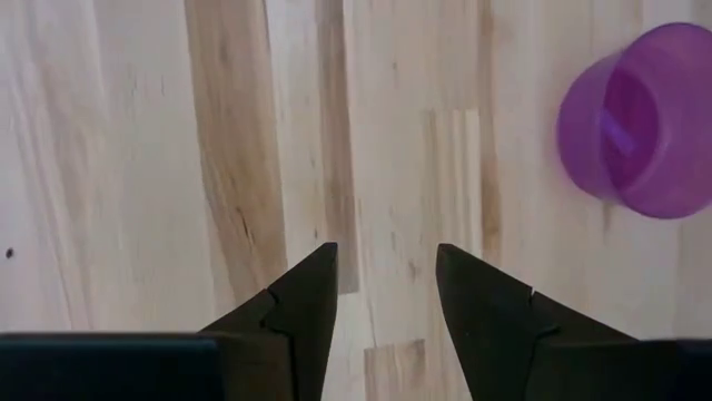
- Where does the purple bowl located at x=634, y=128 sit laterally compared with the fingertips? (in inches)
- The left-right offset of the purple bowl with respect to the end effector is 7.8 inches to the right.
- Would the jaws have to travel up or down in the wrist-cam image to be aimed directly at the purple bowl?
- Pointing the TCP at the purple bowl means moving it in the image up.
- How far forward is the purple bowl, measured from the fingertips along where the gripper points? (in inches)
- The fingertips would come level with the purple bowl after a forward move of 7.0 inches.
